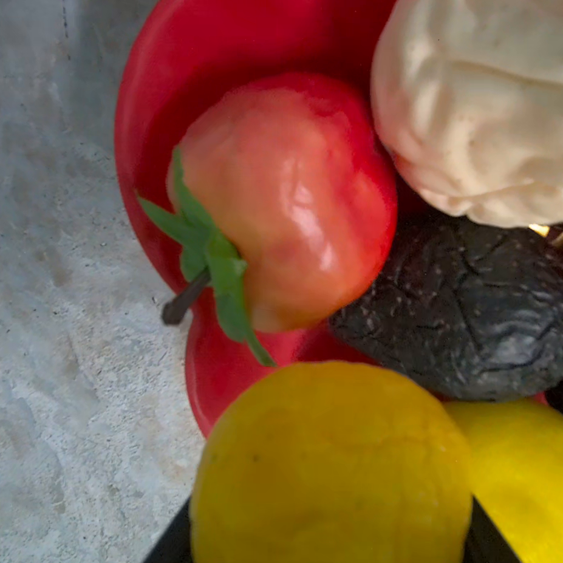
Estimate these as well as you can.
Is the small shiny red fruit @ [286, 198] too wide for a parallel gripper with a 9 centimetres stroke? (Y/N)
N

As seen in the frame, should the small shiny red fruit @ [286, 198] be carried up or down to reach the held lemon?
Down

